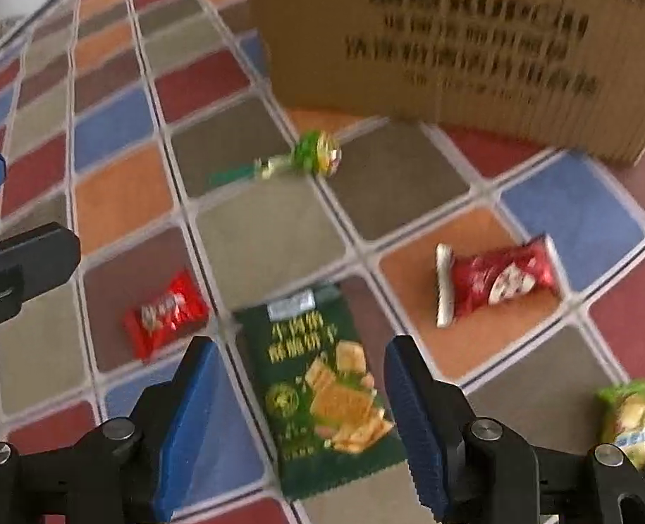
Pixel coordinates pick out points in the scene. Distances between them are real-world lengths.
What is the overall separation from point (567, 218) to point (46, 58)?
515mm

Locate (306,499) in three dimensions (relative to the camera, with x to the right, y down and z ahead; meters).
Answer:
(-0.006, 0.097, 0.158)

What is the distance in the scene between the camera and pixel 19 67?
1.268 ft

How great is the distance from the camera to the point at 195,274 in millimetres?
216

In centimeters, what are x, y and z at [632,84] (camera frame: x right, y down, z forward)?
(15.2, -8.2, 15.8)

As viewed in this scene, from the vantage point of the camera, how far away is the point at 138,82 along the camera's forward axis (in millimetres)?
310

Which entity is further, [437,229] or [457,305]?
[437,229]

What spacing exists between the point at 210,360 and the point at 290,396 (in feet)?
0.218

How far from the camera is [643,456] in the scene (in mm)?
134

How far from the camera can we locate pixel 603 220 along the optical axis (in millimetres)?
197

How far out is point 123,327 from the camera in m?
0.207

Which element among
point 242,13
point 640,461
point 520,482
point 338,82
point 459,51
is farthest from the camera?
point 242,13

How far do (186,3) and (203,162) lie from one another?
246 mm

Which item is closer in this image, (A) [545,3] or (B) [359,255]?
(A) [545,3]

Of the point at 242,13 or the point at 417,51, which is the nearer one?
the point at 417,51

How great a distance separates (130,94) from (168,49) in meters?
0.061

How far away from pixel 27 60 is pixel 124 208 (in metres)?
0.342

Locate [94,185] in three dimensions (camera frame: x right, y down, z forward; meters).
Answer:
(-0.152, -0.049, 0.259)

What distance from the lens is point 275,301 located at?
189 millimetres

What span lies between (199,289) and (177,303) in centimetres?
1.9

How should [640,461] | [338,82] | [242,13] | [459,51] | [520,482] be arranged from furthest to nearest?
[242,13]
[338,82]
[459,51]
[640,461]
[520,482]

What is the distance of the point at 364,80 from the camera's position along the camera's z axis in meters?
0.224

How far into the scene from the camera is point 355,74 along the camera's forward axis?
0.725ft
